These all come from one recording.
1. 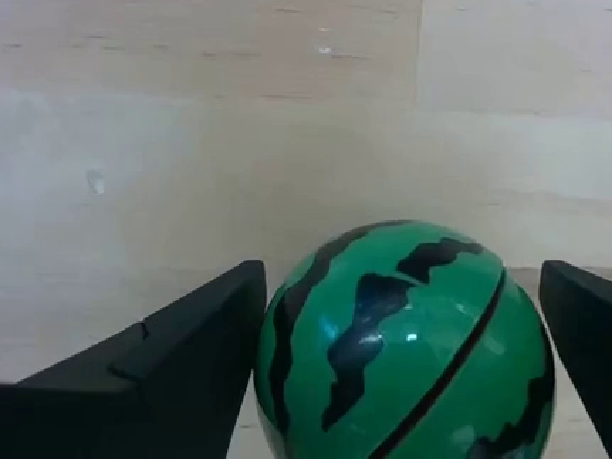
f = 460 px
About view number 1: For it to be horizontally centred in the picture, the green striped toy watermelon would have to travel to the left.
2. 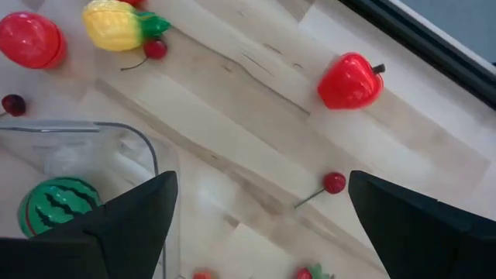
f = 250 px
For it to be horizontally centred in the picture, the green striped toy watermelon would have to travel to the right.
